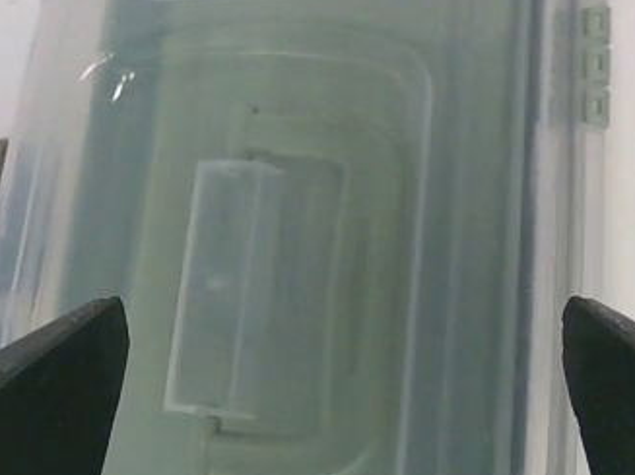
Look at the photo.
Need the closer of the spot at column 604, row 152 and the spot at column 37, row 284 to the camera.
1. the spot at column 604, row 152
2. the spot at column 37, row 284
2.

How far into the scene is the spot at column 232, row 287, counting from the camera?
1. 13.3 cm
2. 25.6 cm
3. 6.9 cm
2.

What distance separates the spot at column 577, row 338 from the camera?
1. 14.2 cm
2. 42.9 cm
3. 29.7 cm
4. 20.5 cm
1.

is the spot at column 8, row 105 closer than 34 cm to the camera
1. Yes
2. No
2.

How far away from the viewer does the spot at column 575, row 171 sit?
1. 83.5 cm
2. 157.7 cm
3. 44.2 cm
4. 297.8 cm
3.

